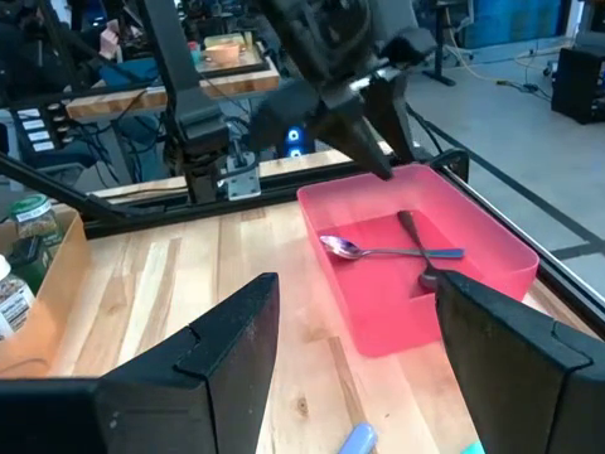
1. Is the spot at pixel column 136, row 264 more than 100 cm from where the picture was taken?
no
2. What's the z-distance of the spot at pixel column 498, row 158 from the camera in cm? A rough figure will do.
The camera is 263 cm from the spot at pixel column 498, row 158.
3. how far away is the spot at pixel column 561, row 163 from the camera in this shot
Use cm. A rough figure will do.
247 cm, roughly.
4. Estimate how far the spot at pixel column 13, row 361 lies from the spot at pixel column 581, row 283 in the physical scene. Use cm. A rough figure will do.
About 56 cm apart.
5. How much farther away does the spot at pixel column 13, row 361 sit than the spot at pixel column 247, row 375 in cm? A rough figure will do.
The gap is 32 cm.
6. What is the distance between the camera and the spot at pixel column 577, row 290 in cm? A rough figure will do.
About 39 cm from the camera.
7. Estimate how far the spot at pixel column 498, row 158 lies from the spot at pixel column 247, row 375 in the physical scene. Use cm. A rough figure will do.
About 290 cm, straight-line.
